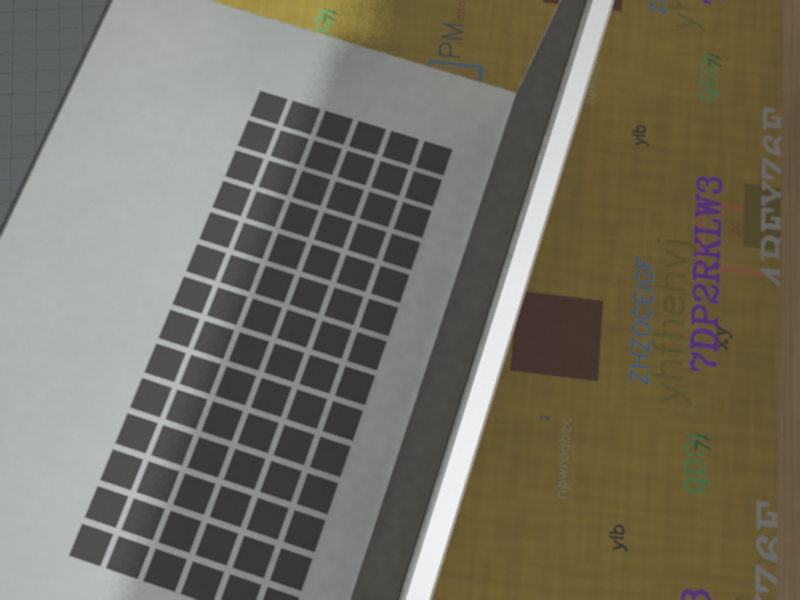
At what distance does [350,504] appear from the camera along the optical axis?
0.522 metres

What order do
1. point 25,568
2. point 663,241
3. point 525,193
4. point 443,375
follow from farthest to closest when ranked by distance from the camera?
point 663,241 → point 25,568 → point 443,375 → point 525,193

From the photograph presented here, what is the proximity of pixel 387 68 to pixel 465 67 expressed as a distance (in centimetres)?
4.7

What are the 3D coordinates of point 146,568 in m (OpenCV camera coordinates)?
(-0.121, 0.128, 0.511)

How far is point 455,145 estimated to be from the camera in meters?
0.582

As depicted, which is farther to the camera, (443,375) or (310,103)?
(310,103)

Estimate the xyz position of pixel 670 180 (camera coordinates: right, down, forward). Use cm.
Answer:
(15.0, -6.6, 59.2)

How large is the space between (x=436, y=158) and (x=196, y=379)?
0.570ft

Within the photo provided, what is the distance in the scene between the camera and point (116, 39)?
59.7cm

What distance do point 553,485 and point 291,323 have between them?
0.514ft

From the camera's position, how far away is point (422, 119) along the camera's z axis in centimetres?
58.6

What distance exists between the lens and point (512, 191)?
1.303 feet

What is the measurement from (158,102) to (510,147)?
212 millimetres

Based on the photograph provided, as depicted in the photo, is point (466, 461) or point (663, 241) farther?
point (663, 241)

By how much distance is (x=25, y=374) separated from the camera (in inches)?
21.18

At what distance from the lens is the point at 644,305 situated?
57.0 centimetres

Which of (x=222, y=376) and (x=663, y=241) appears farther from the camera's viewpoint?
(x=663, y=241)

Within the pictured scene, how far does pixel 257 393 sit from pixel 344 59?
0.195 m

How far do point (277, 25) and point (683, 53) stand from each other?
0.234 metres

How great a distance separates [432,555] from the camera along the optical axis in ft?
1.001

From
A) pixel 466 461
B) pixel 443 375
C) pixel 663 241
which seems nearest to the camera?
pixel 466 461

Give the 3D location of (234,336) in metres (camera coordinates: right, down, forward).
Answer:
(-0.085, 0.019, 0.546)

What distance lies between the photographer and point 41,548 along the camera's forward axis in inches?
20.17
